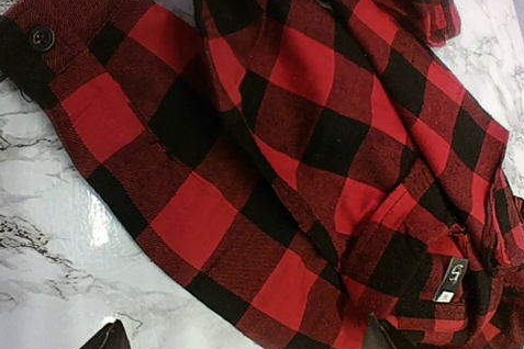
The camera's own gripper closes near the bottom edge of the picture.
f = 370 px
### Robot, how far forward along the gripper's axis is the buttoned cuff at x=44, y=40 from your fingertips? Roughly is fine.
9 centimetres

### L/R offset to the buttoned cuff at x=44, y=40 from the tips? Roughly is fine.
left: 9 centimetres

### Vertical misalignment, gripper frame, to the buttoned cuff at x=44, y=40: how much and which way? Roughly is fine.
up: 7 centimetres

